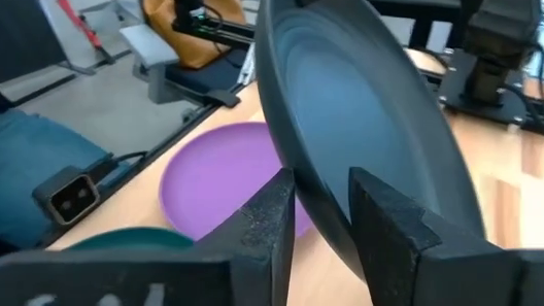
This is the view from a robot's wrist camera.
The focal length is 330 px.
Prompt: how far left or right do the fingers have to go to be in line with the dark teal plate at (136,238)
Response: Left 16.6 cm.

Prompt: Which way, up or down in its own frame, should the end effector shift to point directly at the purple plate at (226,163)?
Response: Down.

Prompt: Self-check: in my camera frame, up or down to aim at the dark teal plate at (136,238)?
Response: Down.

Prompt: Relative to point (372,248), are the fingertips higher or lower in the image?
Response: Higher.

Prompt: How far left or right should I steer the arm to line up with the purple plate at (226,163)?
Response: Left 9.9 cm.

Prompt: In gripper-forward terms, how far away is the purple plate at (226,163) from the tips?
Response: Around 28.9 cm.

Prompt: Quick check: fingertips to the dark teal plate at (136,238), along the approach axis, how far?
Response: Around 16.9 cm.

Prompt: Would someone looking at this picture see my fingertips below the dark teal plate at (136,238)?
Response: No.

